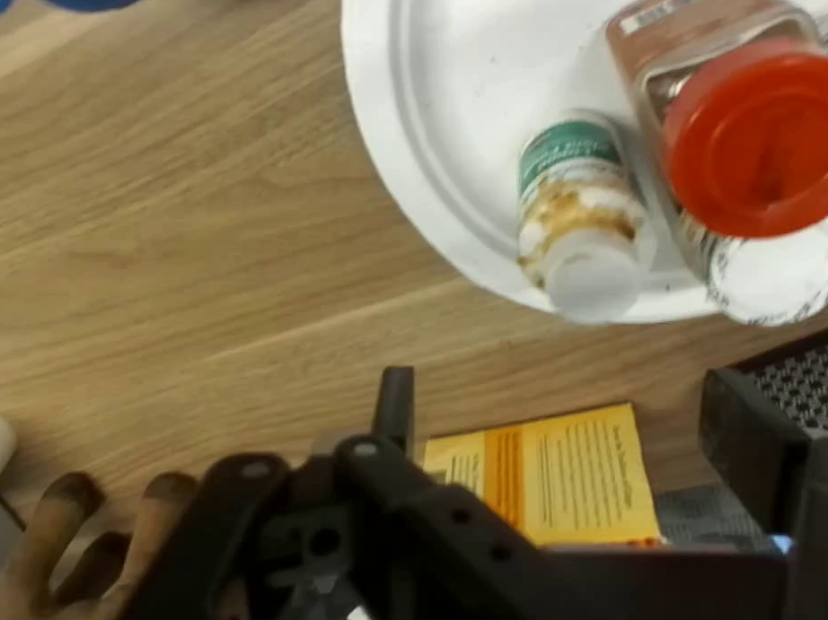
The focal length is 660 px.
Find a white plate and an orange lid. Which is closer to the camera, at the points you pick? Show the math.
White plate: pixel (473, 56), depth ≈ 24.1 cm
Orange lid: pixel (772, 126), depth ≈ 14.2 cm
Compare the depths: 14.2 < 24.1
Answer: orange lid
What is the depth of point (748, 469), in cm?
15.5
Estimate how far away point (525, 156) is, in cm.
24.0
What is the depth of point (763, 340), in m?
0.303
